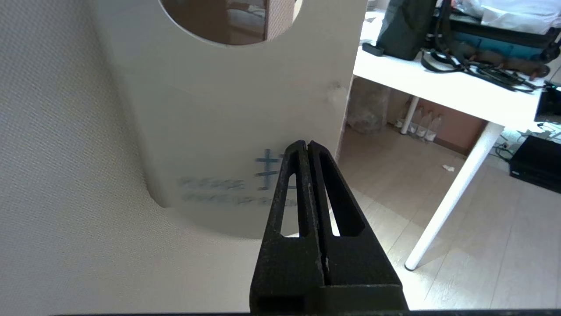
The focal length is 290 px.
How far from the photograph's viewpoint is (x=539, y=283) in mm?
1176

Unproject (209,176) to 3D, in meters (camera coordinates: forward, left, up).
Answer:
(0.155, 0.039, -0.008)

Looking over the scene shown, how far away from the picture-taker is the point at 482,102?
74.0 centimetres

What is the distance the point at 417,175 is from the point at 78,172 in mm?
1715

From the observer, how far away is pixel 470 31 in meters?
0.976

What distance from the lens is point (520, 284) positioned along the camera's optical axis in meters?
1.163

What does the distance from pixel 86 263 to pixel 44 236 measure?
37 millimetres

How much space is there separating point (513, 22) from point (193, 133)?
3.979 feet

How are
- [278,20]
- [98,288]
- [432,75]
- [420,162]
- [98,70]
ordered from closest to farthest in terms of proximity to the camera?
1. [98,70]
2. [278,20]
3. [98,288]
4. [432,75]
5. [420,162]

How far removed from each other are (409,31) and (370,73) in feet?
0.647

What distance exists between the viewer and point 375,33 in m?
0.955

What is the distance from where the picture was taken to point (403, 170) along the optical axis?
163.7 centimetres

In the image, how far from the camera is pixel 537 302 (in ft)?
3.622

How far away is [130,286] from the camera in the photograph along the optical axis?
0.229 metres

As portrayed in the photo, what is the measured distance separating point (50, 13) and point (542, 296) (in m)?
1.641

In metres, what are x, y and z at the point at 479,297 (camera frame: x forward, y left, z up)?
(1.094, -0.770, -0.523)

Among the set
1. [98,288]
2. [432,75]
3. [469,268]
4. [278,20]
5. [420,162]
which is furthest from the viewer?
[420,162]

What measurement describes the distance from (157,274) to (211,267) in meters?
0.050

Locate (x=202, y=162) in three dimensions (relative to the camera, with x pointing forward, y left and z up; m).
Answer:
(0.150, 0.041, 0.000)

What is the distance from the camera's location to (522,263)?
1.243 meters

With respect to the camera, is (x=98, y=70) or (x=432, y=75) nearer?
(x=98, y=70)

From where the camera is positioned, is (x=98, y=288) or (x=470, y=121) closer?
(x=98, y=288)

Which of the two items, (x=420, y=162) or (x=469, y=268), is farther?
(x=420, y=162)
